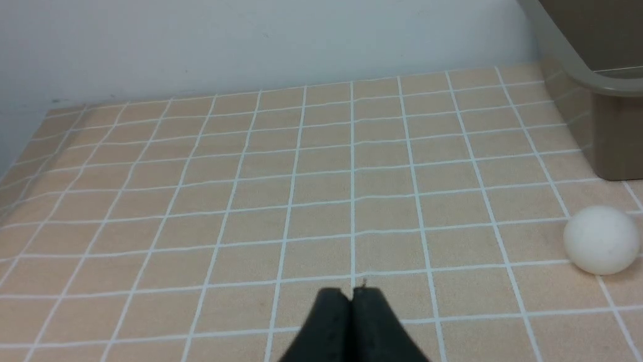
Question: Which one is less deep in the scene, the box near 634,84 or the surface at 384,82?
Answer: the box near 634,84

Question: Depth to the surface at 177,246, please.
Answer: 39.9 centimetres

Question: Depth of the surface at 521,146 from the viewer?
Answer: 44.6 centimetres

